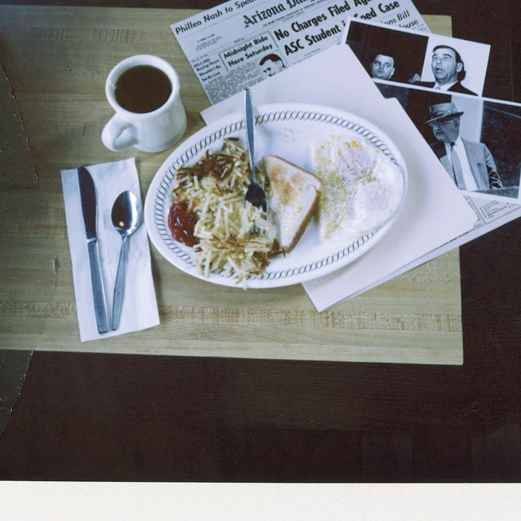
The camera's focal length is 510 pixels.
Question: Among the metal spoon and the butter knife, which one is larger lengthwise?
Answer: butter knife

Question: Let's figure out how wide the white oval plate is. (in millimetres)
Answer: 224

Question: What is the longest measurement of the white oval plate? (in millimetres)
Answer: 328

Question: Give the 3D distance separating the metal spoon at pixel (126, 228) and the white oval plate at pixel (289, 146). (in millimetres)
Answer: 232

